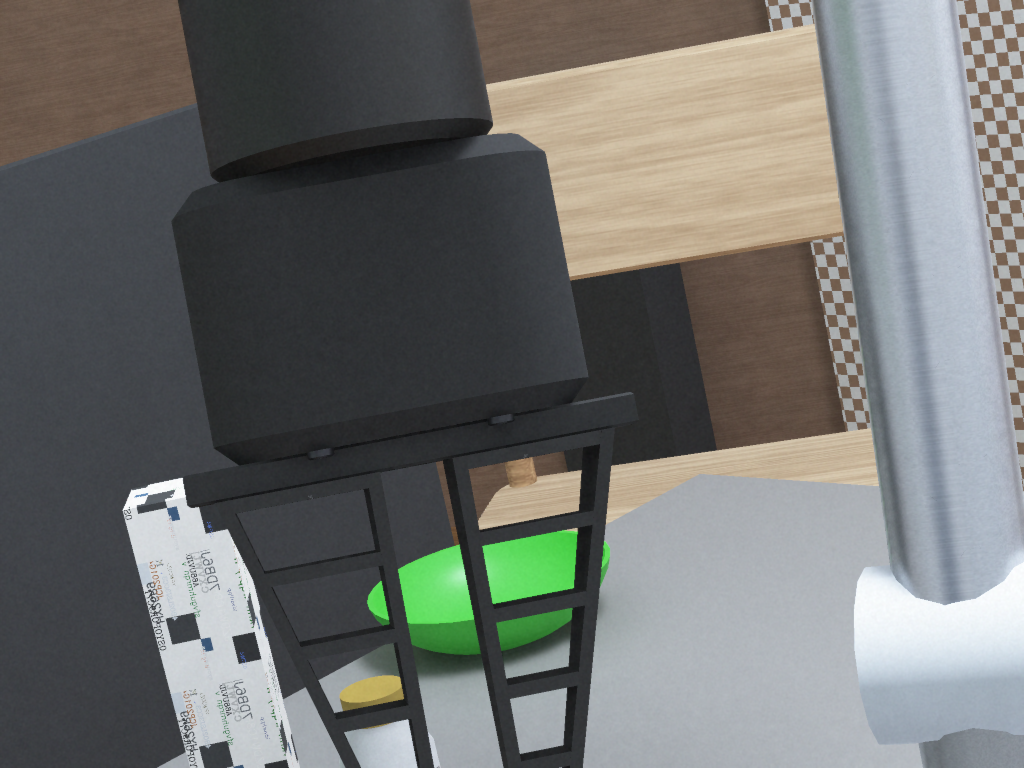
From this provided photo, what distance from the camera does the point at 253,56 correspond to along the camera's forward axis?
18.40 inches

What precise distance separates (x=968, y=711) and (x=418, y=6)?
0.514 metres

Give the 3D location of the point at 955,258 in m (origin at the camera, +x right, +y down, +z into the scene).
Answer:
(0.157, -0.044, 0.907)

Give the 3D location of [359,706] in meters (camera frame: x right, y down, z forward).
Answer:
(-0.068, 0.145, 1.154)

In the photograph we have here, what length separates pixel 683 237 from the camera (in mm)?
2420

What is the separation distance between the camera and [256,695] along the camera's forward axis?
1233 millimetres

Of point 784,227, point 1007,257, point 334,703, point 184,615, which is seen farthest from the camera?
point 1007,257

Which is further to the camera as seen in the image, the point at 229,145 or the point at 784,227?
the point at 784,227

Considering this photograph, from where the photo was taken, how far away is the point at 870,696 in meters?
0.922

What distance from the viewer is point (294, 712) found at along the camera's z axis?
145.2 centimetres

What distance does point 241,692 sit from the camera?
4.044 feet

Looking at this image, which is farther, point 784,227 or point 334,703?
point 784,227

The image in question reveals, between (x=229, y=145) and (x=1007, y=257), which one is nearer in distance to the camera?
(x=229, y=145)

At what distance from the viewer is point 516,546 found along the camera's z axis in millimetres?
1563

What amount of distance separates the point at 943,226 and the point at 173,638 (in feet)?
1.580

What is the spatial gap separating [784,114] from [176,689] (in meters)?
1.272

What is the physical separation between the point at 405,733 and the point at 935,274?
1.235ft

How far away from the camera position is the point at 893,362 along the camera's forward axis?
3.000 feet

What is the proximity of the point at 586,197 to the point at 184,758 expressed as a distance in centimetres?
110.8

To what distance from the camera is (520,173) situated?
47.9cm

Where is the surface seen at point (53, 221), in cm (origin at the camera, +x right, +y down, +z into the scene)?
(-30.1, -10.7, 168.6)

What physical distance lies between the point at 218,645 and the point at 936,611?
0.428 metres

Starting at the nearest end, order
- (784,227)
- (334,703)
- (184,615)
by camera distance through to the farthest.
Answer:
1. (184,615)
2. (334,703)
3. (784,227)
